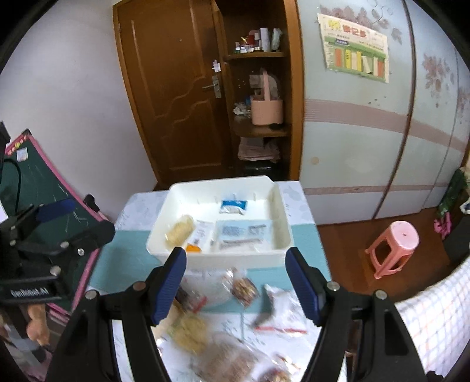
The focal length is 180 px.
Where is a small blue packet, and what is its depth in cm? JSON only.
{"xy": [233, 206], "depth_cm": 51.3}
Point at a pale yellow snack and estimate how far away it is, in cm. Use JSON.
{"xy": [179, 231], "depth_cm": 41.9}
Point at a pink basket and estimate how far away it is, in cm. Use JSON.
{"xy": [266, 109], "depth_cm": 85.3}
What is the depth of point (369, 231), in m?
1.118
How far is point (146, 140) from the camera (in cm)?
148.0
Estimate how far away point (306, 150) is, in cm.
84.7
